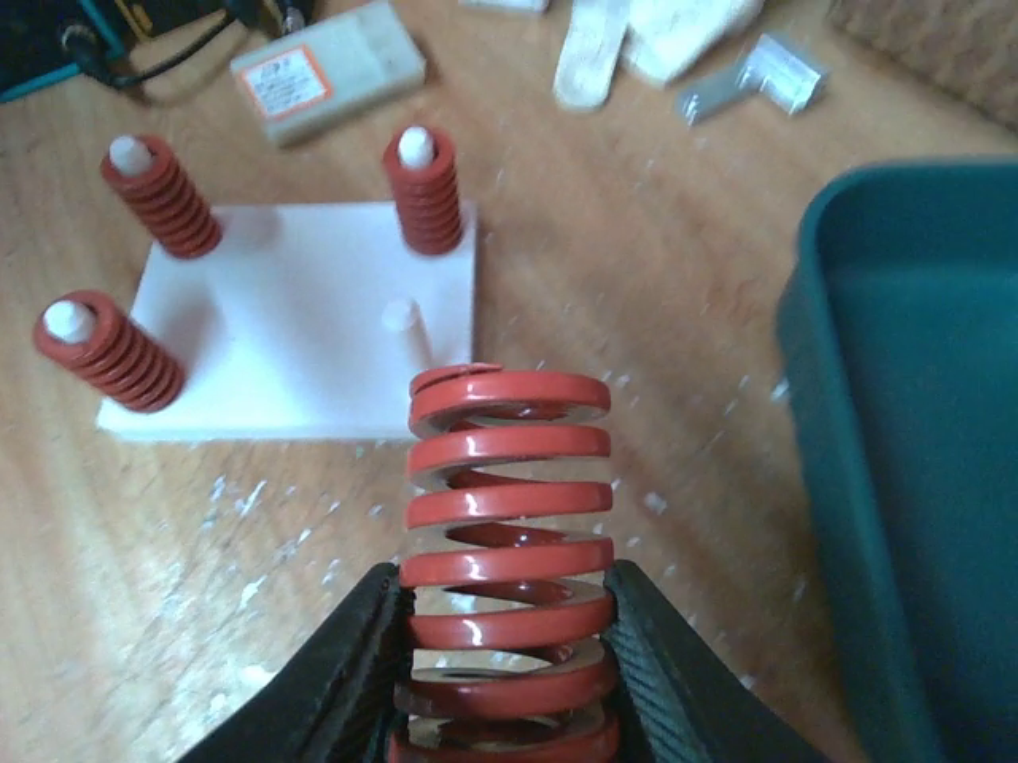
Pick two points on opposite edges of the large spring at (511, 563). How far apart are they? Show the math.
True span ≈ 2.7 cm
Edges: (403, 563), (611, 563)
Apparent span = 611 − 403 = 208 px
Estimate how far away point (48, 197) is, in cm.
33.8
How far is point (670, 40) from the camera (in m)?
0.348
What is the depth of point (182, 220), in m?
0.278
